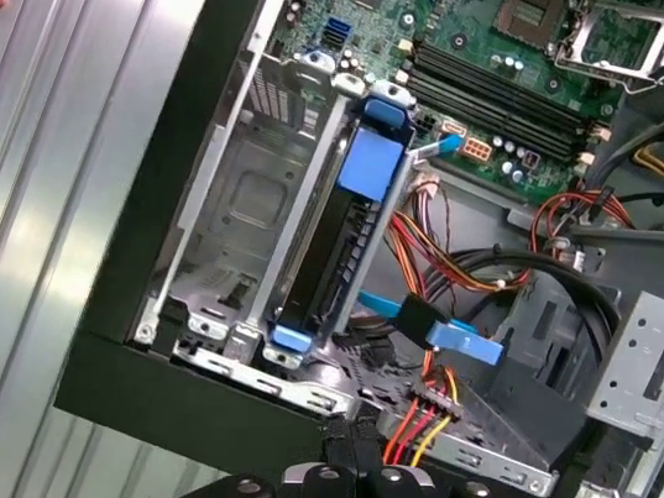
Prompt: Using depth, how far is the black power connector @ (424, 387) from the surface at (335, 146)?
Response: 4.4 inches.

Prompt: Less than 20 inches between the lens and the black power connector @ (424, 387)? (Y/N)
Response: Y.

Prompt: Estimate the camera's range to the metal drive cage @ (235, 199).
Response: 14.2 inches.

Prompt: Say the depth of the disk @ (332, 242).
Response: 8.5 inches.

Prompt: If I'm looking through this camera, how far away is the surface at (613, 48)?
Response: 14.1 inches.

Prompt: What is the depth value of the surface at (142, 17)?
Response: 13.7 inches.

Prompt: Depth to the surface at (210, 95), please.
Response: 7.4 inches.

